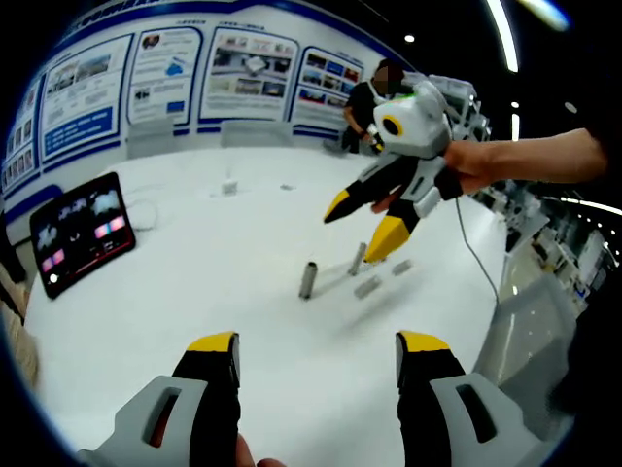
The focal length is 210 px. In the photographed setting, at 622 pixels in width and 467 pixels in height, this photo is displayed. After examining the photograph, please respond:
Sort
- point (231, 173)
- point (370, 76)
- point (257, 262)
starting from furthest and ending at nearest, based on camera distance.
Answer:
point (370, 76), point (231, 173), point (257, 262)

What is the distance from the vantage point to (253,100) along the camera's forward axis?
1713 mm

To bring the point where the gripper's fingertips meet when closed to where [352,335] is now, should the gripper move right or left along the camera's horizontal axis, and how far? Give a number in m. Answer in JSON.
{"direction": "right", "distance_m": 0.043}

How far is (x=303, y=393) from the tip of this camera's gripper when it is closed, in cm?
10.4

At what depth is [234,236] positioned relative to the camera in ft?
1.128

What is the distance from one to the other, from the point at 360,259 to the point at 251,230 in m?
0.201

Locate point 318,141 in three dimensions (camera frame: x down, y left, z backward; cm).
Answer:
(-125.9, -5.0, -247.5)

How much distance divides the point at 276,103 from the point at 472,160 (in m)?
2.269

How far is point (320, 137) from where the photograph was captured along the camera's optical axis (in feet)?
8.053

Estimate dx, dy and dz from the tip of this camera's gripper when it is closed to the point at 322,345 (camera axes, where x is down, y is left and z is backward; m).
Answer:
(0.063, -0.005, -0.096)

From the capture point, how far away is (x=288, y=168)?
0.740m

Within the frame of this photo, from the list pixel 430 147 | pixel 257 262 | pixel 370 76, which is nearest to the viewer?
pixel 430 147

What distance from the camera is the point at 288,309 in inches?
9.64

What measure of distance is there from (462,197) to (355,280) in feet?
4.526

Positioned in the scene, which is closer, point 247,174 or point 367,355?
point 367,355

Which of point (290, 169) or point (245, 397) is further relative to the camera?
point (290, 169)

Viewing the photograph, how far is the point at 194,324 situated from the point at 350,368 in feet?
0.598

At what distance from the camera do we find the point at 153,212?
1.137 ft

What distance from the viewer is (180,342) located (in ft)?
0.554

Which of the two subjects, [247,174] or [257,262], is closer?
[257,262]

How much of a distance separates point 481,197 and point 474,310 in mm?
5486

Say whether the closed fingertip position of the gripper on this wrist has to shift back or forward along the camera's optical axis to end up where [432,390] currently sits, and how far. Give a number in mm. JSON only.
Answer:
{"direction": "back", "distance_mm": 67}

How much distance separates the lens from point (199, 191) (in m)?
0.461

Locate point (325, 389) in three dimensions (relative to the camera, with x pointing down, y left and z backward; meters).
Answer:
(0.152, -0.011, -0.167)

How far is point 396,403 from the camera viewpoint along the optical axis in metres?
0.156

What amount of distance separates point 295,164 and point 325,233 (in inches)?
19.49

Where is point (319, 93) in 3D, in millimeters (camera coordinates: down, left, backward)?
(-1735, -58, -2040)
